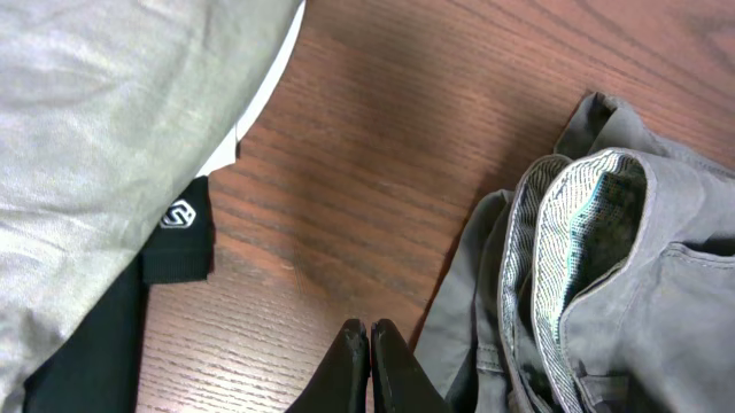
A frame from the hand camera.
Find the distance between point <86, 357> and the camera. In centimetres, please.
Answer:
16.5 centimetres.
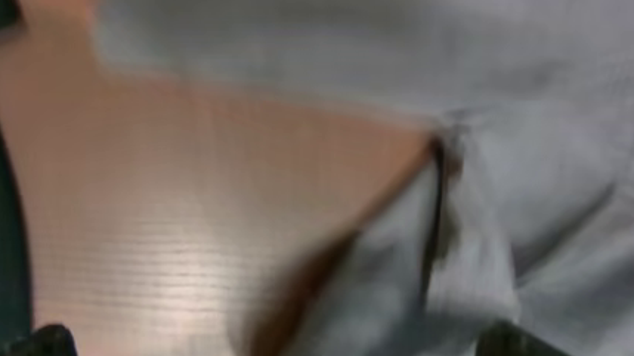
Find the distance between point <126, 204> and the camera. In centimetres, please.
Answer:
26.4 centimetres.
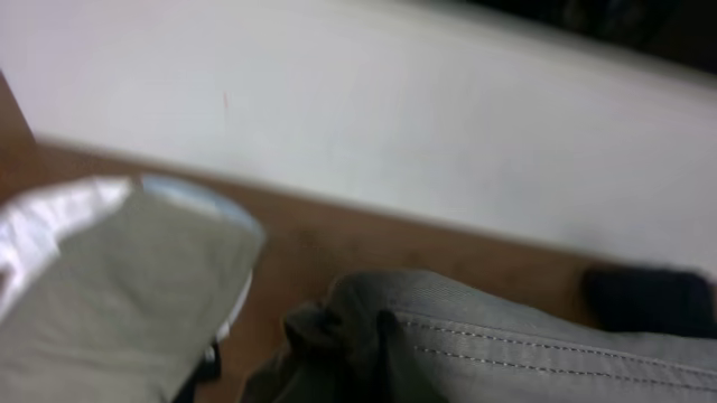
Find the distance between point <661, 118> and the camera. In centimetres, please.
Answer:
55.8 centimetres.
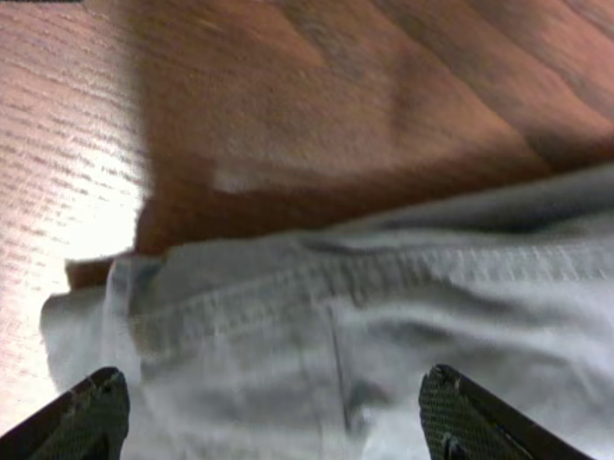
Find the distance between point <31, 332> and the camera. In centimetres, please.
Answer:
13.6 centimetres.
